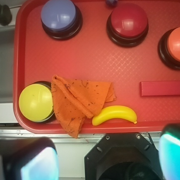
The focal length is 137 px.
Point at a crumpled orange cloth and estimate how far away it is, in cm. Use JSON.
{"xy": [80, 99], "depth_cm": 24.2}
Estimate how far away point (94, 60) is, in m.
0.286
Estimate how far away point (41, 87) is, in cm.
24.6
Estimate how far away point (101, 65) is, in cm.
28.6
